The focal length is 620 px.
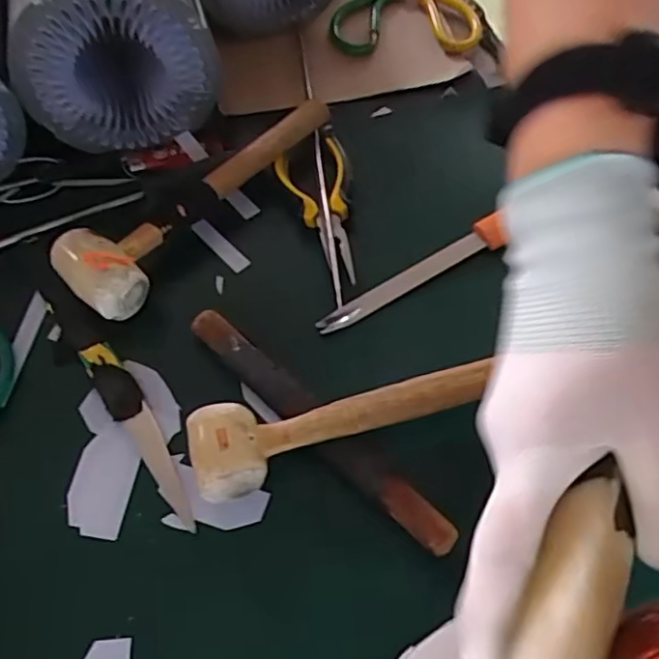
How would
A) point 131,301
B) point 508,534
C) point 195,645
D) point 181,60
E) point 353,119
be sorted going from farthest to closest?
point 353,119 > point 181,60 > point 131,301 > point 195,645 > point 508,534

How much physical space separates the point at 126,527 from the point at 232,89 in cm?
47.9

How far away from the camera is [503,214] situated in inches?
10.31

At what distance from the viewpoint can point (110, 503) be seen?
397 mm

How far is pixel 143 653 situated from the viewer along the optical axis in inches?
14.20

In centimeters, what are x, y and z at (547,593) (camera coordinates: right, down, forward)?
(7.4, 9.0, 21.1)

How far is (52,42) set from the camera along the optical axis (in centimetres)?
46.0

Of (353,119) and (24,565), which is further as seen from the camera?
(353,119)

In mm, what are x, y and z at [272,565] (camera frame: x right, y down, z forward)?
(-35, 148, 390)

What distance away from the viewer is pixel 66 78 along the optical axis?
48.5 centimetres

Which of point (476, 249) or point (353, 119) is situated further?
point (353, 119)

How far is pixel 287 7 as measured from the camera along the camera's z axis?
2.059 ft

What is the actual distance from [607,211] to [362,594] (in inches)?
10.73

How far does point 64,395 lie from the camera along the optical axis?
1.444ft

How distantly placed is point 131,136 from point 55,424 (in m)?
0.265

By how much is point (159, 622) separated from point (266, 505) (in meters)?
0.091

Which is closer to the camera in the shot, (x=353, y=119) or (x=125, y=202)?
(x=125, y=202)

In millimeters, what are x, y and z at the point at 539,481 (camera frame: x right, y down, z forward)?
(74, 54, 219)

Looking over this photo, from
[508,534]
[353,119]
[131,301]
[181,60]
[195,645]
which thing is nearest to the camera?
[508,534]

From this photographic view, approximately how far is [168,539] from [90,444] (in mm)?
87

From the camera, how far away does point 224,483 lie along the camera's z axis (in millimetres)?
364

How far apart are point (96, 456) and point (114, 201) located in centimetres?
22.1

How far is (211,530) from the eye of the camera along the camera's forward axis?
1.285 feet
